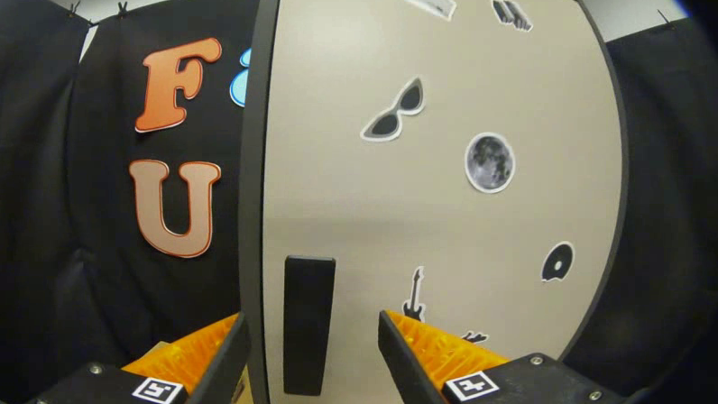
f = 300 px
nearer of point (151, 373) and point (221, 218): point (151, 373)
point (223, 286) depth (from camera): 66.4 cm
true distance point (87, 299) to point (223, 286): 52.2 cm
depth of point (178, 70): 61.4 cm
